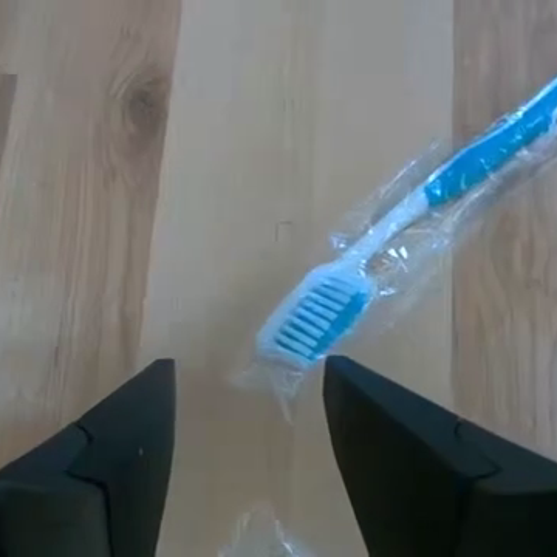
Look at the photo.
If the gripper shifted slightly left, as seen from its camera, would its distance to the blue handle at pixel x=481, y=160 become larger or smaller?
larger

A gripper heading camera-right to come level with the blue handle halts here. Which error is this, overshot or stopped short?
stopped short

